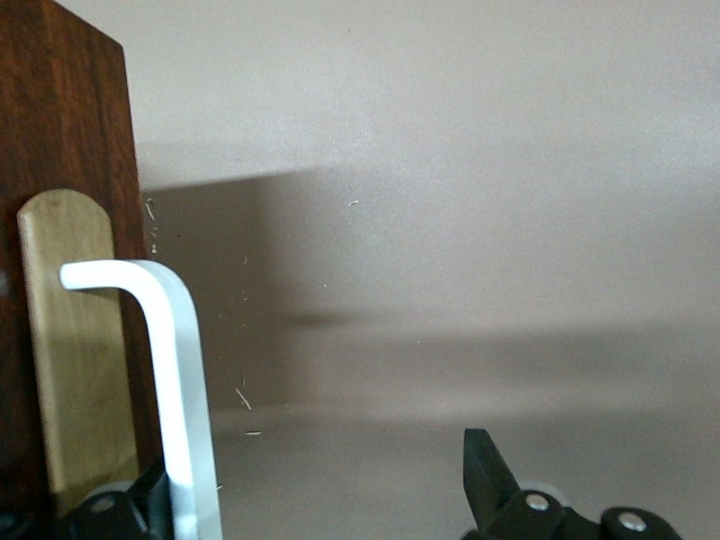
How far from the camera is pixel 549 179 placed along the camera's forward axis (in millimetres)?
258

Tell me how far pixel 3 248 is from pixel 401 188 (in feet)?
0.661

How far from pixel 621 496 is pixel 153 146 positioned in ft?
1.228

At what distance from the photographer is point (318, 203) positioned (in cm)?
28.0

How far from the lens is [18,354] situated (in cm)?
11.7

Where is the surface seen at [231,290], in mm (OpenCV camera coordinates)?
(-89, 11, 292)

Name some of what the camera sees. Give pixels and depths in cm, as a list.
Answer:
- handle (180, 383): 11.6 cm

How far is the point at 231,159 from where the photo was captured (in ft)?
0.940

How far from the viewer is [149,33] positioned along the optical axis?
29.0cm

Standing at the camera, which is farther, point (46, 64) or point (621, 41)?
point (621, 41)

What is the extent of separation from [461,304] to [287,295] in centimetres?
11.2

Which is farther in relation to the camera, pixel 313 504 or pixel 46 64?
pixel 313 504

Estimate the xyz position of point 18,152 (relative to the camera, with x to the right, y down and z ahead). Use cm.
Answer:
(-9.9, -3.5, 12.4)

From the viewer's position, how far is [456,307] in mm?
271

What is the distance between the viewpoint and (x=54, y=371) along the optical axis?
11.9 centimetres

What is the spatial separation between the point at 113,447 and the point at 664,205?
11.48 inches

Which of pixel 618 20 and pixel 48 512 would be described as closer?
pixel 48 512

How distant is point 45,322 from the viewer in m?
0.119
